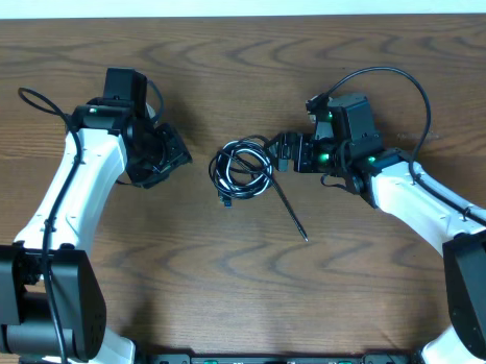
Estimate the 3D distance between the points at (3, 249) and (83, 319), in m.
0.098
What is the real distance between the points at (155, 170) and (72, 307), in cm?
34.4
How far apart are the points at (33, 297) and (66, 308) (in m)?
0.058
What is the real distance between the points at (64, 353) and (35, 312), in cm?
4.8
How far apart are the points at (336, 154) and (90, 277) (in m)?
0.437
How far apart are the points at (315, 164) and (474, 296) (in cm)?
38.1
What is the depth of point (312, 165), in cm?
80.1
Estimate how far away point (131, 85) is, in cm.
66.4
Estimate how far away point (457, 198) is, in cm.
53.4
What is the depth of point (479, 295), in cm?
45.1
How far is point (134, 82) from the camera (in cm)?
67.3
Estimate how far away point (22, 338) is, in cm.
45.6
